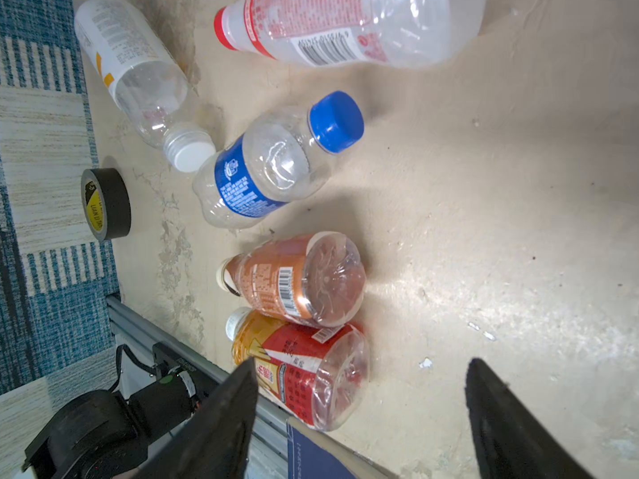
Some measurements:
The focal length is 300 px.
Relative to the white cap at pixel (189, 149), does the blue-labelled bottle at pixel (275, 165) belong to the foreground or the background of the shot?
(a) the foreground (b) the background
(a) the foreground
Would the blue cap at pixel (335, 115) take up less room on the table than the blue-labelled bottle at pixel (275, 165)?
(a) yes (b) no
(a) yes
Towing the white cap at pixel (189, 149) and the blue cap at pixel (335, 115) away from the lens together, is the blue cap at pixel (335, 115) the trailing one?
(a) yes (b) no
(a) yes
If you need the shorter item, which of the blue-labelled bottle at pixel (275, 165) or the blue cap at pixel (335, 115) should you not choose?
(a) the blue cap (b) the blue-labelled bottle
(b) the blue-labelled bottle
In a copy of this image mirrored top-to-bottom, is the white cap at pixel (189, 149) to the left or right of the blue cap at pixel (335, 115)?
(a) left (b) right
(a) left
